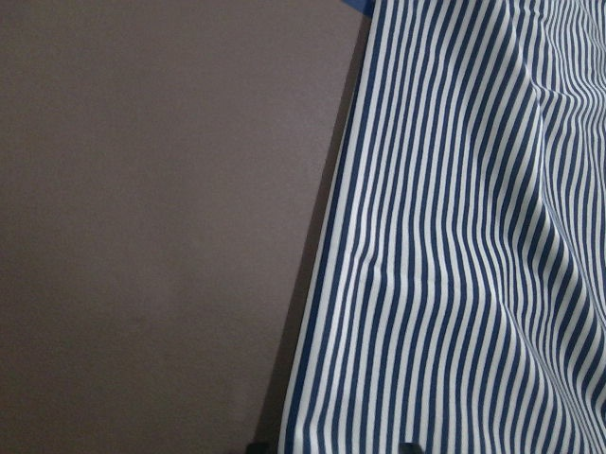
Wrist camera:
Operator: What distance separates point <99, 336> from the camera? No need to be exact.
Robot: 6 inches
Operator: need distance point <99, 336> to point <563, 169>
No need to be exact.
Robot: 10 inches
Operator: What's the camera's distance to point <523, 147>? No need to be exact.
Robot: 9 inches
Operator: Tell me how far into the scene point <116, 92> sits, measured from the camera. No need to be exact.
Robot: 6 inches
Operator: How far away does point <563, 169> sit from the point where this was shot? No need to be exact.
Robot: 10 inches
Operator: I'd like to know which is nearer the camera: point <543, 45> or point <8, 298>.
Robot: point <8, 298>
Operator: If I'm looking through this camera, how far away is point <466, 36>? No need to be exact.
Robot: 9 inches
